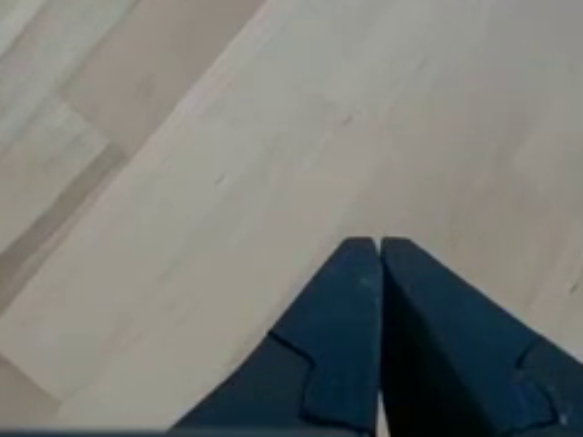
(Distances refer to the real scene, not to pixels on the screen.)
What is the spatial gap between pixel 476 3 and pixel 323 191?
0.122 m

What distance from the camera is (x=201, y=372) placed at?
36.9 centimetres

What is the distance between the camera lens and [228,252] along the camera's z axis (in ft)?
1.221

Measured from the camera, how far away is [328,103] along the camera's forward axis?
378mm

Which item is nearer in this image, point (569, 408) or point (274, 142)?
point (569, 408)

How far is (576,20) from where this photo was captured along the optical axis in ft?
1.269

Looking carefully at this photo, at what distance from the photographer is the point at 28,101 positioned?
14.62 inches

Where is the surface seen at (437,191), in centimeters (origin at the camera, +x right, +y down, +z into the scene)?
(7.0, -1.3, 37.9)

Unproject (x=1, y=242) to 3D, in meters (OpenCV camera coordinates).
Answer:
(-0.134, 0.011, 0.367)

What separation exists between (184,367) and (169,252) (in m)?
0.053

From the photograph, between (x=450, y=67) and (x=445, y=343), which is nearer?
(x=445, y=343)

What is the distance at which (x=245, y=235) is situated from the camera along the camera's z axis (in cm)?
37.3

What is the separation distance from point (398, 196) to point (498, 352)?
0.306 meters

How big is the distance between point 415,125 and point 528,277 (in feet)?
0.293

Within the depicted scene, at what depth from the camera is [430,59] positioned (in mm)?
382

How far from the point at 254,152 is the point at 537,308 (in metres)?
0.153

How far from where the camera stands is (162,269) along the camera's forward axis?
0.370m

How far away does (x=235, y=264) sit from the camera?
37.2 cm

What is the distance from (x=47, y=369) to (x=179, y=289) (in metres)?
0.069

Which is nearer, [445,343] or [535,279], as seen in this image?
[445,343]

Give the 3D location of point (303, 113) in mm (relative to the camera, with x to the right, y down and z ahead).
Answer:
(6, -51, 378)
